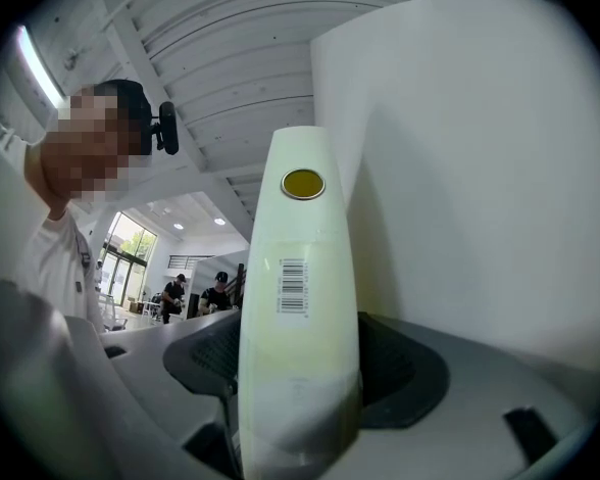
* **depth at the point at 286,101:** 104cm
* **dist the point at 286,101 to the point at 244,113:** 40cm
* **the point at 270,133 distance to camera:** 132cm
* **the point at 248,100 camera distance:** 101cm
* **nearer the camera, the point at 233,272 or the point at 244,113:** the point at 244,113
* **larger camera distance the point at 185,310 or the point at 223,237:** the point at 223,237
